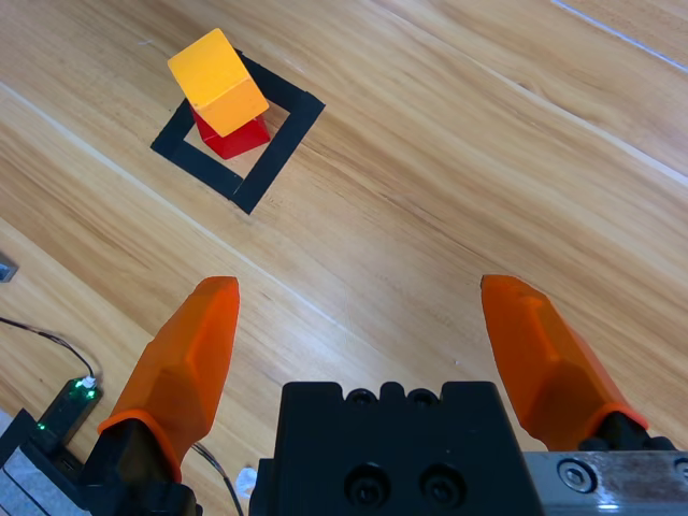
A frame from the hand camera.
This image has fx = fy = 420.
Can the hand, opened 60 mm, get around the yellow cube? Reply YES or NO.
YES.
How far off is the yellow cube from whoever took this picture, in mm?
246 mm.
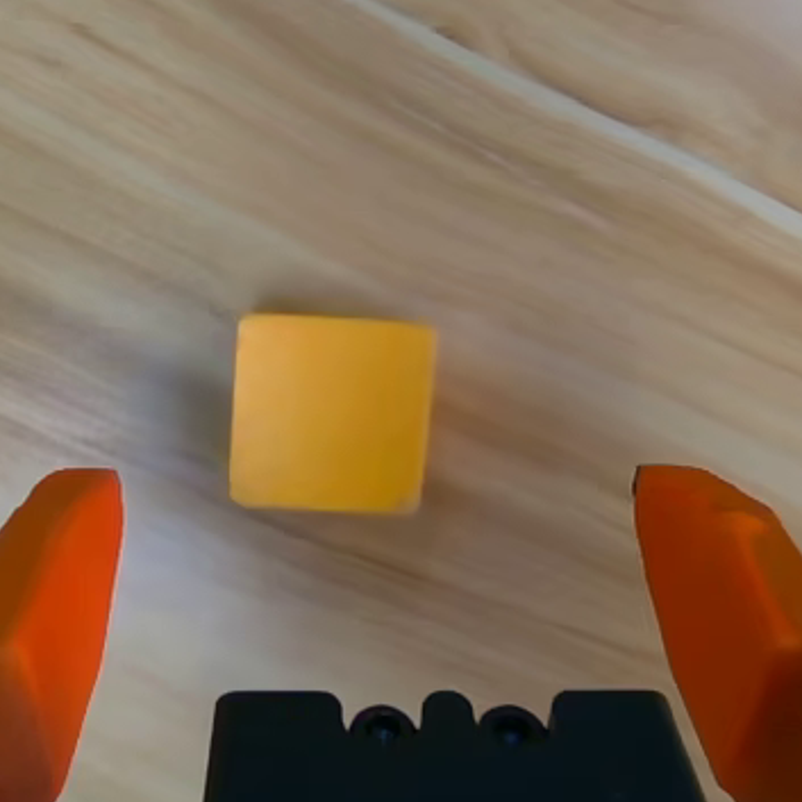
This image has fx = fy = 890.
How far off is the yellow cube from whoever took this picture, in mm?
185 mm.
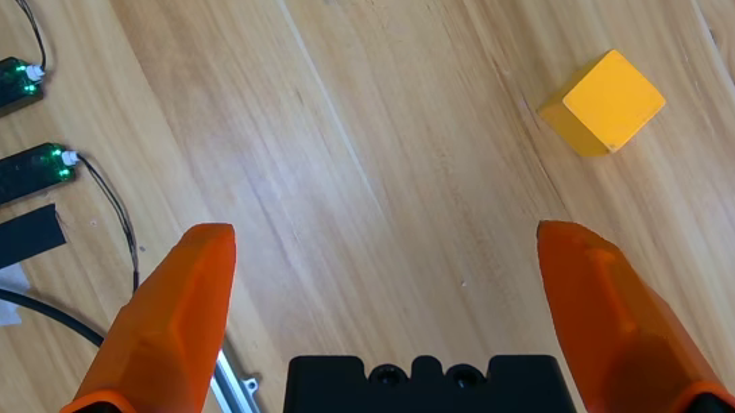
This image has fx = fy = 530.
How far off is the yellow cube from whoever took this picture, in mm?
265 mm.
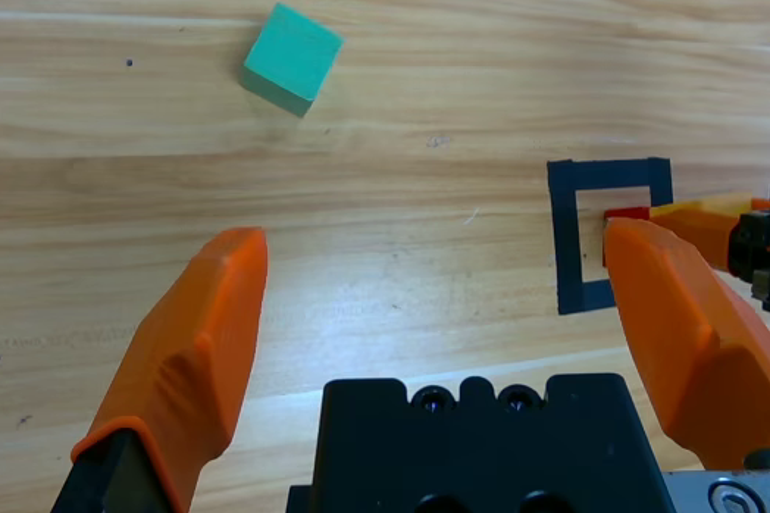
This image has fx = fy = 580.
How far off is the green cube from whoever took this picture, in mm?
302 mm.
